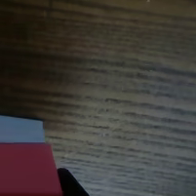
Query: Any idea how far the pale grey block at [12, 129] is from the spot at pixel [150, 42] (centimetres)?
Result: 6.6
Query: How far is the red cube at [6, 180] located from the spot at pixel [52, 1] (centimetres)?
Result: 7.4
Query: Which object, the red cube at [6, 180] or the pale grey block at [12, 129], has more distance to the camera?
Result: pale grey block
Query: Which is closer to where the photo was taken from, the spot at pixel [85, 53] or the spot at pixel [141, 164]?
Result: spot at pixel [85, 53]
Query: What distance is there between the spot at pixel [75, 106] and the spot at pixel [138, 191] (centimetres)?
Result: 5.1
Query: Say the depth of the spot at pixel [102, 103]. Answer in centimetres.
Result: 14.2
